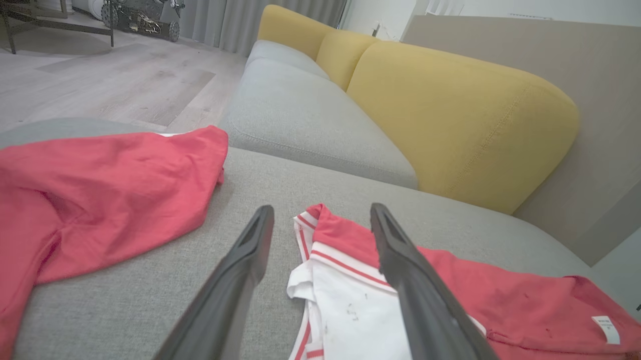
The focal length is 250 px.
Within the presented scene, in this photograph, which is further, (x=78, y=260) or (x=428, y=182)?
(x=428, y=182)

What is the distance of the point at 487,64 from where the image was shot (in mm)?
697

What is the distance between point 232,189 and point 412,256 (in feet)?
0.826

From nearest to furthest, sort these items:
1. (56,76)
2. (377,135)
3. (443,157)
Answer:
(443,157) < (377,135) < (56,76)

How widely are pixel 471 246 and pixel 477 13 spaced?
1.512 meters

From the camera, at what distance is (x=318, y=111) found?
745 mm

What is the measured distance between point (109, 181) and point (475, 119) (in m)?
0.736

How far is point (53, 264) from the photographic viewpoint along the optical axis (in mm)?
157

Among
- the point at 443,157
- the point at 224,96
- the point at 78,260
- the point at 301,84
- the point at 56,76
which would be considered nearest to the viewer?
the point at 78,260

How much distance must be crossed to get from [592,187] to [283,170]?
2.664 feet

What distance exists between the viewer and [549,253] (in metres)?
0.469

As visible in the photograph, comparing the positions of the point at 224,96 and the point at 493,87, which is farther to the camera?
the point at 224,96

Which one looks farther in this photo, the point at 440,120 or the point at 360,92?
the point at 360,92

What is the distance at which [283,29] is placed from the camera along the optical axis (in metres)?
2.448

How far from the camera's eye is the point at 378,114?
1092 millimetres

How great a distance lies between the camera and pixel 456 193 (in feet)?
2.225

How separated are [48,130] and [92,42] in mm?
2197

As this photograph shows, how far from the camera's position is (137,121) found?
1.044 meters

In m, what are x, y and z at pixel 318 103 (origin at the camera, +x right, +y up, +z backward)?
(-0.009, 0.300, -0.834)

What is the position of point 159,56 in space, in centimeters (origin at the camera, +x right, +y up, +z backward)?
(-130.9, 109.3, -193.2)

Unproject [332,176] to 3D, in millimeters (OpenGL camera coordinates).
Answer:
(19, 25, -417)

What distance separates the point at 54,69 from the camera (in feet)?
3.883

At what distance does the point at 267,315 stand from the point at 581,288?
44.2 centimetres
